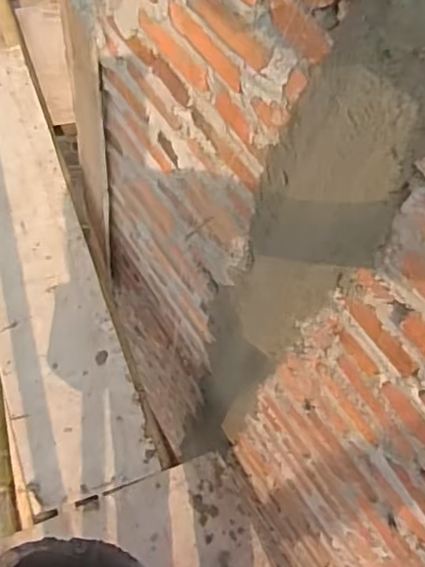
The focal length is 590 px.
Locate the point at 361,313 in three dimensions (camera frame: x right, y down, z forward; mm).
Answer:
(219, 45, 933)

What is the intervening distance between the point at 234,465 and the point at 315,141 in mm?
1428

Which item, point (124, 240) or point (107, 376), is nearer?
point (107, 376)

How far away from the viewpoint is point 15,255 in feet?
5.61

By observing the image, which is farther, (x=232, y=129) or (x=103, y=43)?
(x=103, y=43)

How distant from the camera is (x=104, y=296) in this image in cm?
165.1

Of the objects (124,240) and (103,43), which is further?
(124,240)

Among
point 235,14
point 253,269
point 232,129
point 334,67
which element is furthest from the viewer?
point 253,269

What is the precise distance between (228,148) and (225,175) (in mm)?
64

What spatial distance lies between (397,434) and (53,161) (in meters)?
1.33

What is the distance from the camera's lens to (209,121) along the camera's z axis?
3.432 ft

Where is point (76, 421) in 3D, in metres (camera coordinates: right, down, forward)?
(-0.367, 0.367, 1.535)

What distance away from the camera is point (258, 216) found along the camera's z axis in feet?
3.43

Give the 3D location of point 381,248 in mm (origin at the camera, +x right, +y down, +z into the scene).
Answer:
(219, -48, 826)

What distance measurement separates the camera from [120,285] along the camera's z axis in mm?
2237

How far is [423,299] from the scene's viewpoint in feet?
2.67

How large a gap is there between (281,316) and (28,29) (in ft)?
5.55

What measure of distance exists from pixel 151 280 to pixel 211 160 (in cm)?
83.1

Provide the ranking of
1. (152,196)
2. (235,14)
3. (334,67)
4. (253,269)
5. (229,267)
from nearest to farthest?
(334,67) < (235,14) < (253,269) < (229,267) < (152,196)

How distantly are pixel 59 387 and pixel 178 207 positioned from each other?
601 millimetres

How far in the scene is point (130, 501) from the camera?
4.856 feet

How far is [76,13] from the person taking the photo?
4.282 ft

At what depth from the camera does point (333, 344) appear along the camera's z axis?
3.488 ft
